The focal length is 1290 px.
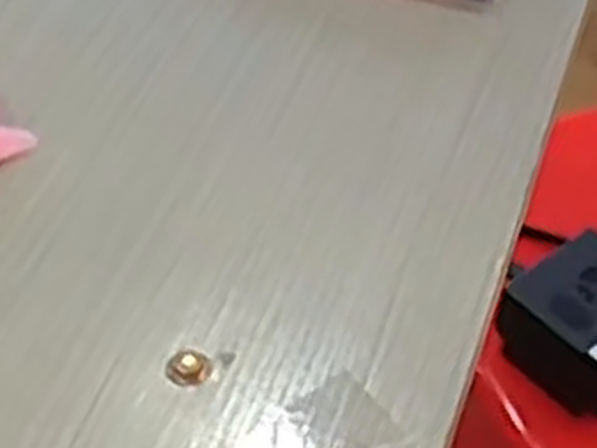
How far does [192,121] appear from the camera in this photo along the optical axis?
42.1 centimetres

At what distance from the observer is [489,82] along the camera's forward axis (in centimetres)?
43.0

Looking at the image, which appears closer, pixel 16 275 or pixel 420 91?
pixel 16 275

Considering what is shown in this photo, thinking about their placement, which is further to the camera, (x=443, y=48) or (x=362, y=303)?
(x=443, y=48)

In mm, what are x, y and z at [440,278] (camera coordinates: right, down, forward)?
(41, 16, 374)

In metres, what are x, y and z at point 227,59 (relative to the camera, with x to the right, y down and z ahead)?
(-0.024, -0.056, 0.443)

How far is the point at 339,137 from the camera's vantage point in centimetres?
42.1

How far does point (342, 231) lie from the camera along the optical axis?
0.391 metres

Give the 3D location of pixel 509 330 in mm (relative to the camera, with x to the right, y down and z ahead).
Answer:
(112, 57, 679)

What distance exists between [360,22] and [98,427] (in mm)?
180

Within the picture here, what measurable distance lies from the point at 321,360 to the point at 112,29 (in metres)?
0.162

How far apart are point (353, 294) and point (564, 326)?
0.985ft

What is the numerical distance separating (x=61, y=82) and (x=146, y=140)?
0.041 meters

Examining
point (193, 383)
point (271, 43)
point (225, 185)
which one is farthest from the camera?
point (271, 43)

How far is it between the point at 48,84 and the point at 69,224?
6.1 centimetres

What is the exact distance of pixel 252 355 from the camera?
1.177 ft

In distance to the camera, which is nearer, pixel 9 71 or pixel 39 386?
pixel 39 386

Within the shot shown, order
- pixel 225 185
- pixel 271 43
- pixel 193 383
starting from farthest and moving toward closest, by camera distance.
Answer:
pixel 271 43 > pixel 225 185 > pixel 193 383

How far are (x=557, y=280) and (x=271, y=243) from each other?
0.310 meters

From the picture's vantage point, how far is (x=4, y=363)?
0.367 m

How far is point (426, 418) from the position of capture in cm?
34.2

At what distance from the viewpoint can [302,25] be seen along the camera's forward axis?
456 millimetres

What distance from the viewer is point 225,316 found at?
36.8 centimetres
